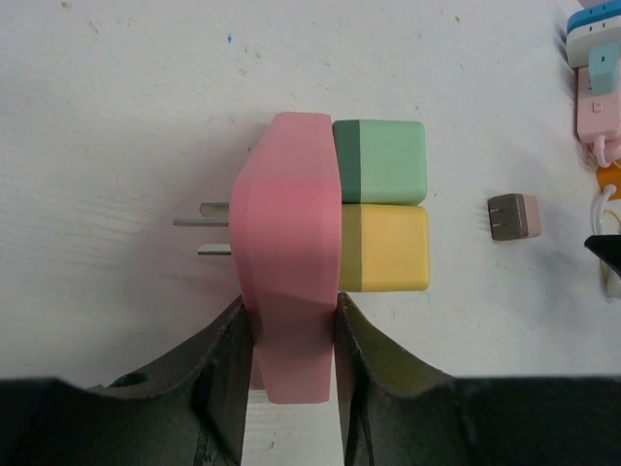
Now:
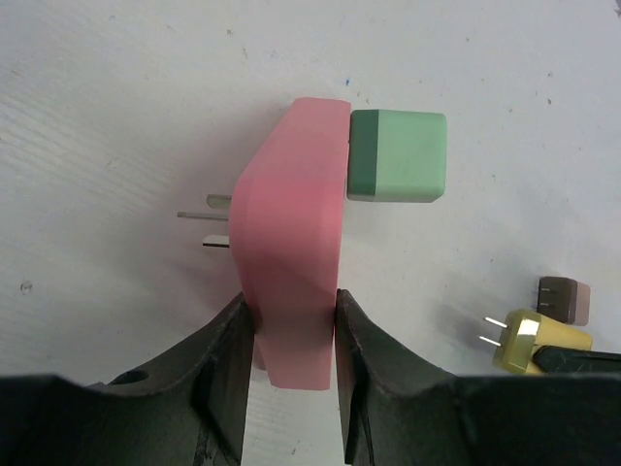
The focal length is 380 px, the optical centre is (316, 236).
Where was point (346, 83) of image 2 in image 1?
[229, 41]
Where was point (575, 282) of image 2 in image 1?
[521, 196]
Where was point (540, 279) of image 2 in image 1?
[488, 201]
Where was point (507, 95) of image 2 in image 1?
[412, 20]
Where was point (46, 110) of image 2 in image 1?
out of view
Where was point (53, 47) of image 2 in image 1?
out of view
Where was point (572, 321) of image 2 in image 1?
[527, 234]
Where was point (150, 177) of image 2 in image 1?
[14, 199]
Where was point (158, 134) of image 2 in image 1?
[8, 147]
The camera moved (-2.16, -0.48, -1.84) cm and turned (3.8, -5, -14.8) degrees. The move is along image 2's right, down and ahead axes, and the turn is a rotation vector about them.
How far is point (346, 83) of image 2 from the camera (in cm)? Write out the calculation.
In image 1: (229, 41)
Lens distortion: small
With the camera's turn undone = (229, 41) rotated by (-3.8, 5, 14.8) degrees = (312, 63)
Disparity in x = 312 - 346 = -34 px
Pixels from centre = 312 - 316 = -4 px
Depth = (focal length × move right - pixels from centre × move ahead) / disparity = (380 × (-2.16) - (-4) × (-1.84)) / (-34) = (-820.8 - 7.36) / (-34) = -828.16 / (-34) = 24.4 cm
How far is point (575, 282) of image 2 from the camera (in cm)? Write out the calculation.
In image 1: (521, 196)
Lens distortion: small
With the camera's turn undone = (521, 196) rotated by (-3.8, 5, 14.8) degrees = (566, 280)
Disparity in x = 566 - 575 = -9 px, too small to triangulate
Estimated depth ≈ 33.3 cm
